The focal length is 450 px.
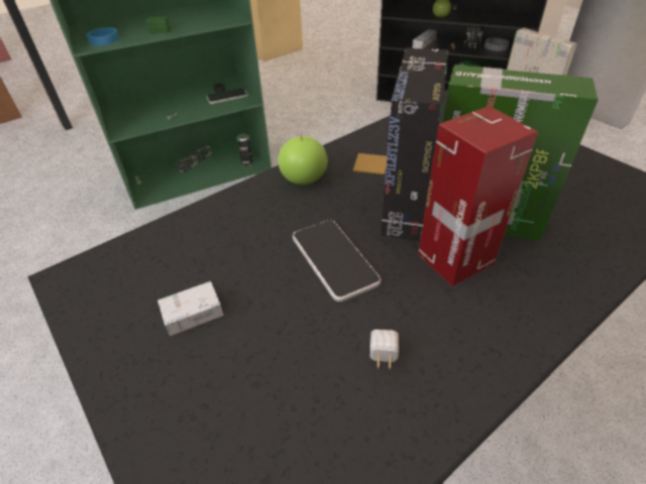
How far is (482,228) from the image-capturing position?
54.0cm

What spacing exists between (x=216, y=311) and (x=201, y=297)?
0.99 inches

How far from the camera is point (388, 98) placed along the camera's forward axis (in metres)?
2.442

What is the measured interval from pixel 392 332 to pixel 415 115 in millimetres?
250

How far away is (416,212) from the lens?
0.620 m

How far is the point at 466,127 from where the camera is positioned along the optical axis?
48.8 centimetres

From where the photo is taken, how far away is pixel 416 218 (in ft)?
2.056

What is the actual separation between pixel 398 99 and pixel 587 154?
477 mm

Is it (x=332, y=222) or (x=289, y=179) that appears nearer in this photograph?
(x=332, y=222)

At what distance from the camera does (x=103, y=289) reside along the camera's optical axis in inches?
23.83

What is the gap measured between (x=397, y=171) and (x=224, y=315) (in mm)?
285

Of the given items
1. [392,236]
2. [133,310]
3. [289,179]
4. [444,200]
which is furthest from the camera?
[289,179]

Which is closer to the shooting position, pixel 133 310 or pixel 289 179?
pixel 133 310

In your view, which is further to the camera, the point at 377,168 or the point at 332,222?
the point at 377,168

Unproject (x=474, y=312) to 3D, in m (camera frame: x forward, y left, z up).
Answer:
(0.560, -0.188, -0.087)

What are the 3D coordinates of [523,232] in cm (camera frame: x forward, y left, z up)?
(64.5, -28.5, 1.4)

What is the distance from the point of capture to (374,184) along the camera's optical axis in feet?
2.490

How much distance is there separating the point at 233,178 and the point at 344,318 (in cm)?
148.6

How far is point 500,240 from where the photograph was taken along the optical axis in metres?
0.583

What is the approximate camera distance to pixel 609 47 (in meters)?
2.036

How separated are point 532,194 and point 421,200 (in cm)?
14.7

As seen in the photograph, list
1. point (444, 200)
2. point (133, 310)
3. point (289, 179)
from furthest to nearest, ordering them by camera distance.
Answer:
point (289, 179) > point (133, 310) > point (444, 200)

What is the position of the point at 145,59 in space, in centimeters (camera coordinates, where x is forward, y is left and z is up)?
(177.8, 69.5, 71.4)
